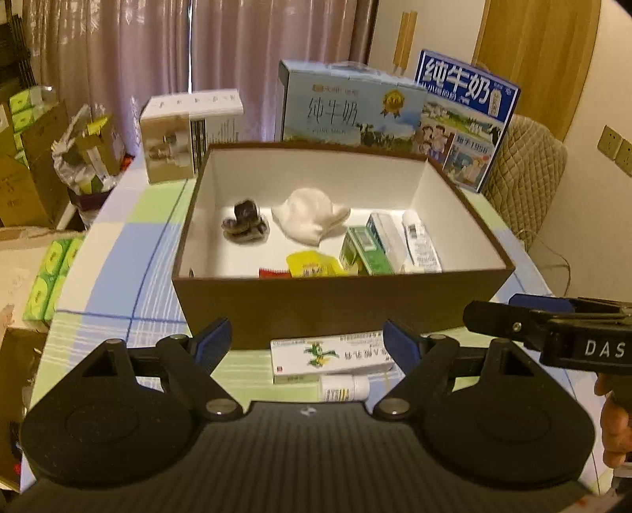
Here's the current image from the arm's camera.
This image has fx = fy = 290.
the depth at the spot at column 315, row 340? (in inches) Approximately 11.4 inches.
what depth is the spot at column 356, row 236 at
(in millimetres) Roughly 363 millimetres.
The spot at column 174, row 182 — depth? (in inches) Roughly 19.6 inches.
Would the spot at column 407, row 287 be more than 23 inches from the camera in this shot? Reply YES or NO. NO
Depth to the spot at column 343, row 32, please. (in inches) Roughly 41.8 inches from the viewpoint.
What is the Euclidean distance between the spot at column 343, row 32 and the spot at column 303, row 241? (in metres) The distance is about 1.182 metres.
